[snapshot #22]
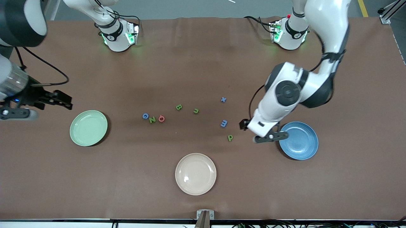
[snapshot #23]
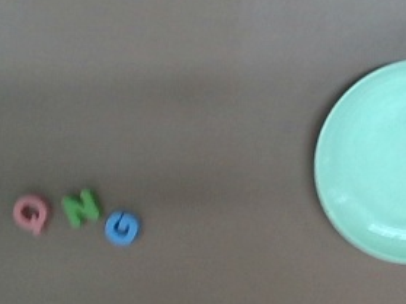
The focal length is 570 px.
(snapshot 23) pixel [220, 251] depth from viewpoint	580 millimeters.
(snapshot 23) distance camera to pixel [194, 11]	534 millimeters.
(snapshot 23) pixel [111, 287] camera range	604 millimeters.
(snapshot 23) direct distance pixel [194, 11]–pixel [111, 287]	291 millimeters.
